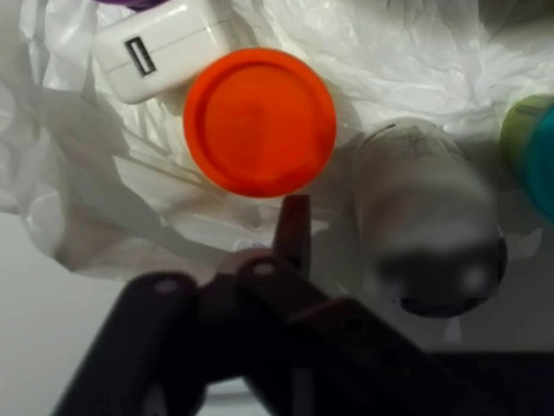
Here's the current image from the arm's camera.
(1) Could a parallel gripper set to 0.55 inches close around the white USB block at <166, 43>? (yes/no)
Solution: no
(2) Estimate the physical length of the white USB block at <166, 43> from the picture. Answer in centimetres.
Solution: 4.6 centimetres, roughly.
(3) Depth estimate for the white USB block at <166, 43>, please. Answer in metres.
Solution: Close to 0.193 metres.
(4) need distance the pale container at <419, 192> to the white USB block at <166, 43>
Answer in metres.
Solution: They're about 0.098 metres apart.
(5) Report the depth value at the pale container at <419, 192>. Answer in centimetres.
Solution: Looks like 17.0 centimetres.
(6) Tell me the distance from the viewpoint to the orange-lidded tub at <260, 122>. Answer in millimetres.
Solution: Its depth is about 194 millimetres.
